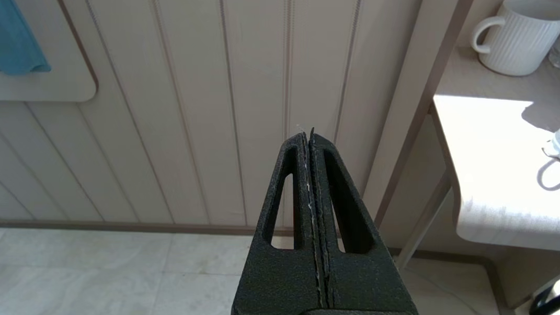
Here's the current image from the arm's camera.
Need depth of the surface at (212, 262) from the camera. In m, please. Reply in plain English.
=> Around 1.086 meters.
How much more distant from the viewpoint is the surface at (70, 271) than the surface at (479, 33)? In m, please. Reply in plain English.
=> It's 0.527 meters farther away.
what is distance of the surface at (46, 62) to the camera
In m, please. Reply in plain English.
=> The depth is 0.690 meters.
